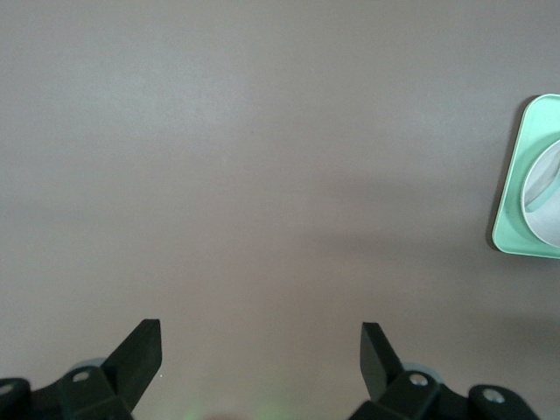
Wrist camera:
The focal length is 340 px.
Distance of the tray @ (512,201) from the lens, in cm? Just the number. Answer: 57.0
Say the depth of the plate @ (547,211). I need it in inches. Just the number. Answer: 22.3
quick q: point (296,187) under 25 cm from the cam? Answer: No
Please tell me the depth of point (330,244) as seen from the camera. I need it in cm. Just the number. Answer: 59.5
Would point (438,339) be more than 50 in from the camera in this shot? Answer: No
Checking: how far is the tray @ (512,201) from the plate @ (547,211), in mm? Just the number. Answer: 58
